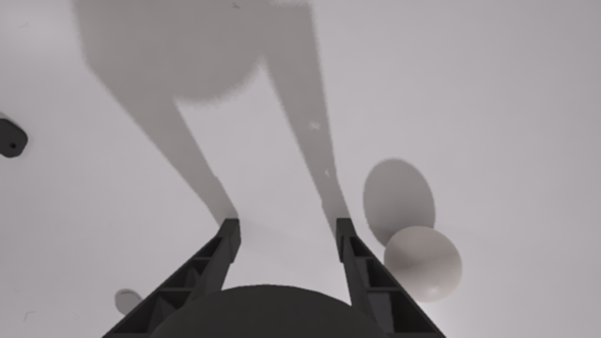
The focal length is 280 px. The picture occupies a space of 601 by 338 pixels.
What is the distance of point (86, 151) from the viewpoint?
172 mm

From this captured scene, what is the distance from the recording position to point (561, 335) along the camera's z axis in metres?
0.196

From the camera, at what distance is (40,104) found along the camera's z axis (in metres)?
0.165

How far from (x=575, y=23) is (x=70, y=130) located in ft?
0.928

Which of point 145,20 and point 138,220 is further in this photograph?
point 138,220

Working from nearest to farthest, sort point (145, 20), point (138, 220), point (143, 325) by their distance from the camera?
point (143, 325)
point (145, 20)
point (138, 220)

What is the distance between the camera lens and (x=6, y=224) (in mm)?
188

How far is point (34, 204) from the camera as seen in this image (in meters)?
0.183

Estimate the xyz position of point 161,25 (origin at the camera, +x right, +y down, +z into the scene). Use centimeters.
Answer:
(-7.4, -7.7, 15.2)

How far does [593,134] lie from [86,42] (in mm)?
286

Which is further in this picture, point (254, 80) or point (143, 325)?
point (254, 80)

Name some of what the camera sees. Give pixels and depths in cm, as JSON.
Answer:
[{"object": "ball", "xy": [423, 263], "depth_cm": 14.3}, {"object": "coin", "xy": [127, 301], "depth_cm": 19.9}]

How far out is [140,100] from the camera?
0.534 feet

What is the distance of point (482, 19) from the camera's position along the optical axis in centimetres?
14.6

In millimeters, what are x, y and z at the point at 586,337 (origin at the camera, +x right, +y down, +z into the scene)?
(198, 117, 196)

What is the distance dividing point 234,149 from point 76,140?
3.76 inches

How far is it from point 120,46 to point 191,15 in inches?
1.71

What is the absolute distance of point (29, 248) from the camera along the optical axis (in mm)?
192
